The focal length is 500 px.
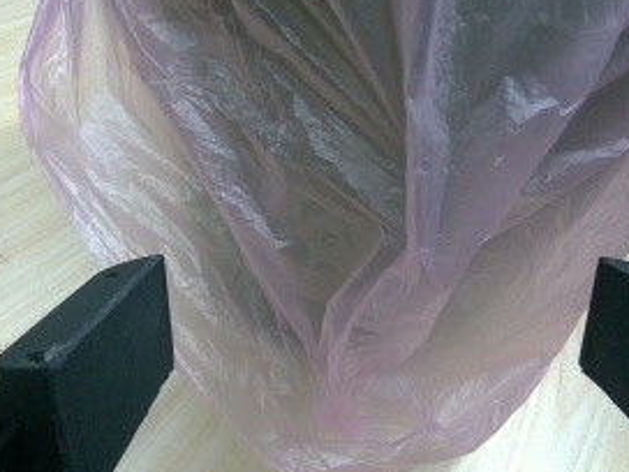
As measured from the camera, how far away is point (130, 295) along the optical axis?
83 mm

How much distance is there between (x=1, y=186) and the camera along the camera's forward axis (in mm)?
272

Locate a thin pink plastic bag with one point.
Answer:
(398, 202)

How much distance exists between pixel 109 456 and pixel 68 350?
0.069 ft

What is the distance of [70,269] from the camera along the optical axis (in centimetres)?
24.0

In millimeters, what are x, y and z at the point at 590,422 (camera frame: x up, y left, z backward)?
(-84, -124, -218)

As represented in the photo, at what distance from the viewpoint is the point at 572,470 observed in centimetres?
20.1

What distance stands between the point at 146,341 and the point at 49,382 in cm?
2.7

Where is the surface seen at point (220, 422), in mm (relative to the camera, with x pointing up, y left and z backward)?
(-74, 37, -198)

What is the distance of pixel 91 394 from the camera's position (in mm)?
71

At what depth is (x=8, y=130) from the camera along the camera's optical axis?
0.305m

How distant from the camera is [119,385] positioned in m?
0.079

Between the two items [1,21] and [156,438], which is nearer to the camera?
[156,438]

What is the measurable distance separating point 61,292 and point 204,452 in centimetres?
10.1

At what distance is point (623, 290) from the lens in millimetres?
87

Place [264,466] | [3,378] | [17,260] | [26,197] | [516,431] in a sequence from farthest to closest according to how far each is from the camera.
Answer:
[26,197], [17,260], [516,431], [264,466], [3,378]

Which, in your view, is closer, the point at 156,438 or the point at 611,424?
the point at 156,438
